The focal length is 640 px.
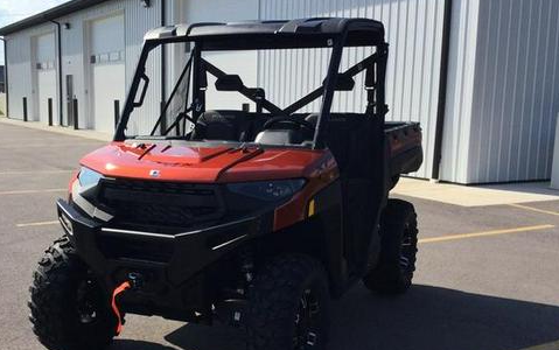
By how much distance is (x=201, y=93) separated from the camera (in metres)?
5.05

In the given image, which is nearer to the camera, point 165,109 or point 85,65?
point 165,109

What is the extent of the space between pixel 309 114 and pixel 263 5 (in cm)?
1118

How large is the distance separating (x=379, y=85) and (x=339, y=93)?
7.95 metres

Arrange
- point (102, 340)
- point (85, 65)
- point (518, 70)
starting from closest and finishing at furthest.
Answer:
point (102, 340)
point (518, 70)
point (85, 65)

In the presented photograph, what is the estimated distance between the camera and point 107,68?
2365 cm

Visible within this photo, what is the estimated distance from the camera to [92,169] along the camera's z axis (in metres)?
3.52

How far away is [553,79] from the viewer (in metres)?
11.8

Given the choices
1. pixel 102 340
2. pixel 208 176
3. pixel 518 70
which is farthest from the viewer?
pixel 518 70

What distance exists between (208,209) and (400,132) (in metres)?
2.31

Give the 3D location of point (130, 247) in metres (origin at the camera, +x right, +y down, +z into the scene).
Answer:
(-0.77, 0.38, 3.27)

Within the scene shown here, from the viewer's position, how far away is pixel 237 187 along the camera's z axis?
10.4 ft

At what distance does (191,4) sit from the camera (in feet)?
60.4

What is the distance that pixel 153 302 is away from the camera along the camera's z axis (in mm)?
3305

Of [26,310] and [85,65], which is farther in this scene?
[85,65]

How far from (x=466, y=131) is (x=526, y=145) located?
56.8 inches

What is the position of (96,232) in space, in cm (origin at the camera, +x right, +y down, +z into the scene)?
(-94, 30, 325)

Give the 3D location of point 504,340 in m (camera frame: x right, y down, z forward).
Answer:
(1.49, 1.09, 4.38)

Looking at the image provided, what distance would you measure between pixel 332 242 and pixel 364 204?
2.46 ft

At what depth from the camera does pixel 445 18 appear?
36.0 ft

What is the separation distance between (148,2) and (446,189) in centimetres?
1267

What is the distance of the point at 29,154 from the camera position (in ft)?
51.5

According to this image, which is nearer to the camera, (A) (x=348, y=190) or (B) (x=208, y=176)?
(B) (x=208, y=176)
